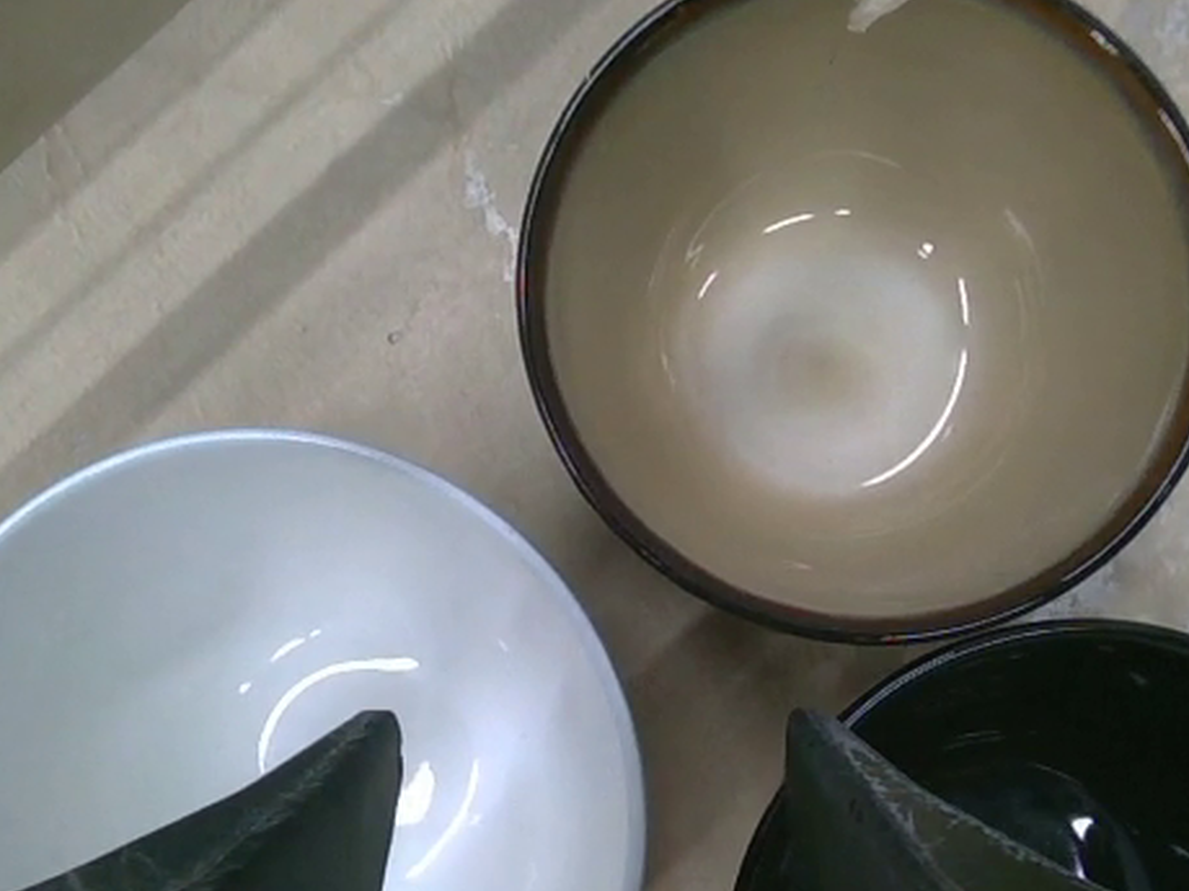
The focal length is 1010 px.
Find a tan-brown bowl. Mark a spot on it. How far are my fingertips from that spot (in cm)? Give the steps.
Where the fingertips would meet: pixel (590, 733), depth ≈ 14.8 cm
Tan-brown bowl: pixel (877, 298), depth ≈ 20.7 cm
Ahead = object depth - fingertip depth = 20.7 - 14.8 = 5.9 cm
Right of the fingertips ≈ 5.6 cm
Down from the fingertips ≈ -8.0 cm
Distance = sqrt(ahead^2 + right^2 + down^2) = sqrt(5.9^2 + 5.6^2 + (-8.0)^2) = 11.4 cm
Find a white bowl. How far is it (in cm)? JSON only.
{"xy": [171, 621], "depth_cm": 18.6}
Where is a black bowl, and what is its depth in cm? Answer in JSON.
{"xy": [1154, 760], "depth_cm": 18.3}
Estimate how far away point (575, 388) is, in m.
0.163
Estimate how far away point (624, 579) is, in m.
0.215
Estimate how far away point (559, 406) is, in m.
0.158
